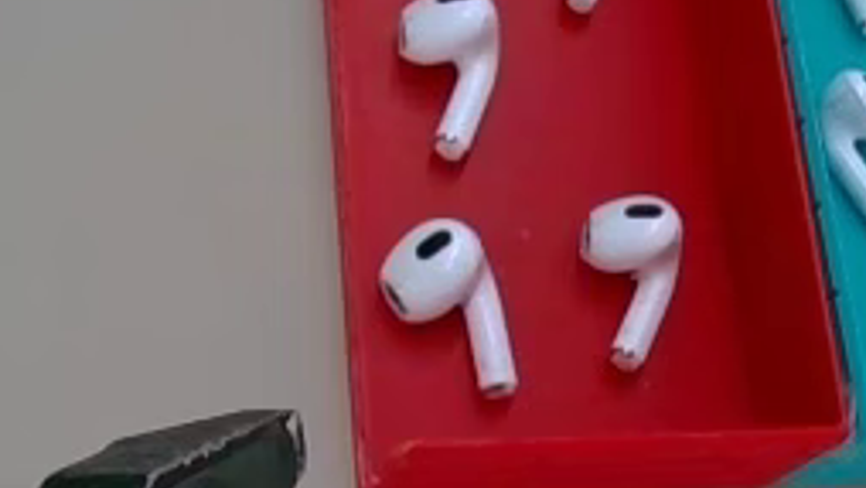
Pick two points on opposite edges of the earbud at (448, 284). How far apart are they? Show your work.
Physical size ~ 2.5 cm
Opposite edges: (402, 238), (510, 347)
Size in pixels = sqrt((510 - 402)**2 + (347 - 238)**2) = 153 px
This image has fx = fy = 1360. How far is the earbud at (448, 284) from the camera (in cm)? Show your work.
Depth = focal length * physical size / size in pixels = 1360 * 2.5 / 153 = 22.2 cm
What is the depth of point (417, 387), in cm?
22.5
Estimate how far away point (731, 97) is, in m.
0.253
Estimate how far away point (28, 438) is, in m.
0.202
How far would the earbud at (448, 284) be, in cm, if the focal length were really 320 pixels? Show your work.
Depth = focal length * physical size / size in pixels = 320 * 2.5 / 153 = 5.2 cm
